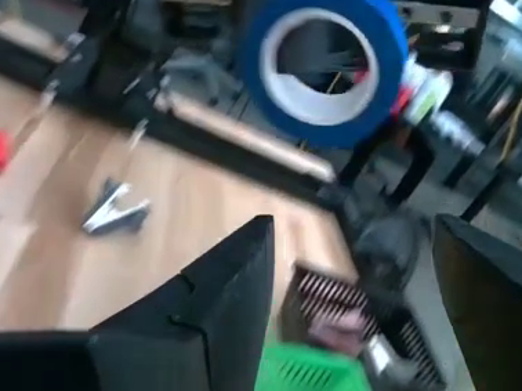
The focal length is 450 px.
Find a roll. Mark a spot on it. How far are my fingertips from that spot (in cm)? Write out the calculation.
Where the fingertips would meet: pixel (363, 232), depth ~ 10.9 cm
Roll: pixel (332, 120), depth ~ 16.5 cm
Forward = object depth - fingertip depth = 16.5 - 10.9 = 5.6 cm
Right of the fingertips ~ -0.6 cm
Down from the fingertips ~ -3.1 cm
Straight-line distance = sqrt(forward**2 + right**2 + down**2) = sqrt(5.6**2 + (-0.6)**2 + (-3.1)**2) = 6.4 cm
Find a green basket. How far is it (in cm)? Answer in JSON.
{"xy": [304, 375], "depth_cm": 33.7}
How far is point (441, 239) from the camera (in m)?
0.099
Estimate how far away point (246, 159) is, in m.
0.677
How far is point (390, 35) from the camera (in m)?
0.150
